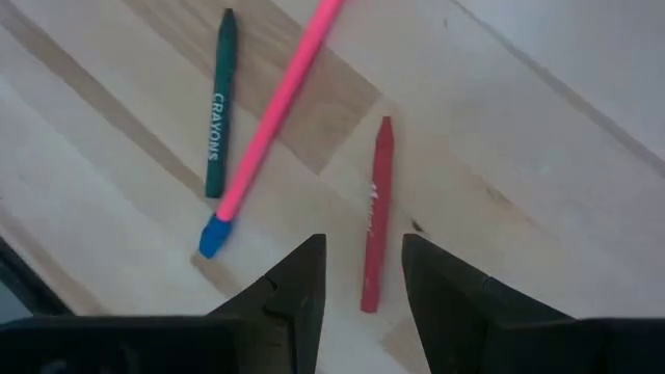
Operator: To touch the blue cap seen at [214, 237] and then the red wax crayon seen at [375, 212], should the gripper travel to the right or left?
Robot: Right.
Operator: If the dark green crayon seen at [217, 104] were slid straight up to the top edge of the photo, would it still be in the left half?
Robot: Yes.
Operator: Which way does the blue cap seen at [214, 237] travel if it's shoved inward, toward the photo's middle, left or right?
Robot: Right.
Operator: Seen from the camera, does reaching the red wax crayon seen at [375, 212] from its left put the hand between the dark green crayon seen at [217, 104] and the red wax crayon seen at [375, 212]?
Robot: Yes.
